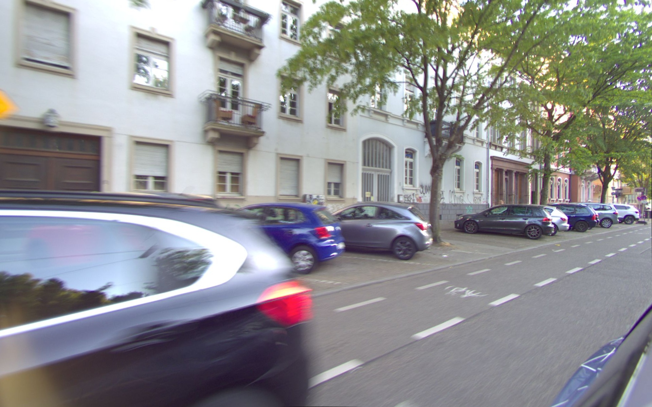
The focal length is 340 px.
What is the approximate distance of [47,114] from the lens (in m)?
8.51

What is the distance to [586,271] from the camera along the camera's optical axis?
25.3 feet

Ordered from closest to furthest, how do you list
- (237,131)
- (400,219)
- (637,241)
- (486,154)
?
1. (400,219)
2. (237,131)
3. (637,241)
4. (486,154)

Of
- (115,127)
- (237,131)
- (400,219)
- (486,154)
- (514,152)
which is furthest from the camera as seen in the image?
(514,152)

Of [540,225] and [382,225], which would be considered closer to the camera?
[382,225]

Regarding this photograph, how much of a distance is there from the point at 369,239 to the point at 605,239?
12653mm

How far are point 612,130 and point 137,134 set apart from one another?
30888 mm

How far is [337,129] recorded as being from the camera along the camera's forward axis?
15.1 metres

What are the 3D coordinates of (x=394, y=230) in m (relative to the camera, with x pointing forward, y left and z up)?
(9.03, -1.95, -0.80)

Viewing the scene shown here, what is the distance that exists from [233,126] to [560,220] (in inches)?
610

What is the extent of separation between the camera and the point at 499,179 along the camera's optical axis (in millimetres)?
26312

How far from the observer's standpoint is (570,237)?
15.5m

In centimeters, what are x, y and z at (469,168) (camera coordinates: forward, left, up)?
(2264, -990, 205)

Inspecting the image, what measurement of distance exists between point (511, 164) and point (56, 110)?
2851 centimetres

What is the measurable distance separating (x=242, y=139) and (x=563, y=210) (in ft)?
50.6

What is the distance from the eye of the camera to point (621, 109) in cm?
2636

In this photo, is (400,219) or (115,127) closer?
(400,219)

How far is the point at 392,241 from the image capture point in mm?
9085

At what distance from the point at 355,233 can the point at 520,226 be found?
31.6 ft

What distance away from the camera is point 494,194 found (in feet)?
81.6

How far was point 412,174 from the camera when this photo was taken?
1916 cm

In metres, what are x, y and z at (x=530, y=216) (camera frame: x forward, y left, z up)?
(14.83, -9.21, -0.71)

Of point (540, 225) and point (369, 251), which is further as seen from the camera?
point (540, 225)
